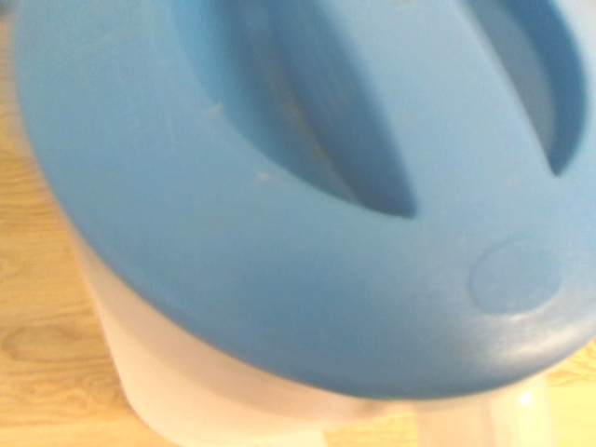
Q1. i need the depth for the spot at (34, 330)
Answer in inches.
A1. about 11.6 inches

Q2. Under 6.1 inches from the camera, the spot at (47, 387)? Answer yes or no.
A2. no

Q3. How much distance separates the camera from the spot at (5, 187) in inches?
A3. about 12.6 inches

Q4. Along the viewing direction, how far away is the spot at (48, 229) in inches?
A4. about 12.5 inches

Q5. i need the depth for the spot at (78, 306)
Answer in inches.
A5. about 12.0 inches

